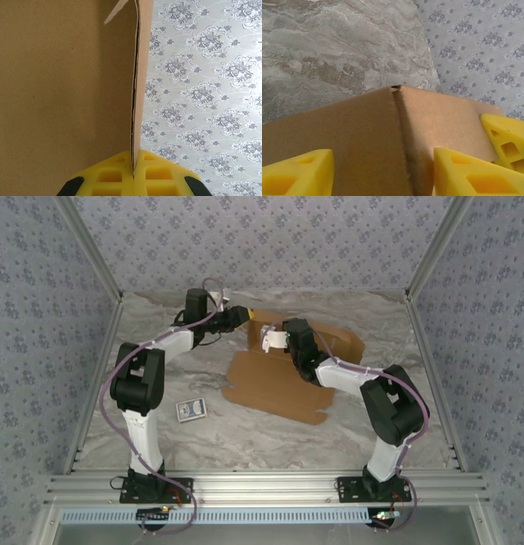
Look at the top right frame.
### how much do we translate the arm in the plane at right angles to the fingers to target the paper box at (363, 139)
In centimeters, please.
left by 0.7 cm / up by 0.7 cm

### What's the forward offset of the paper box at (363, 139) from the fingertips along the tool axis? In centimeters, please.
0.5 cm

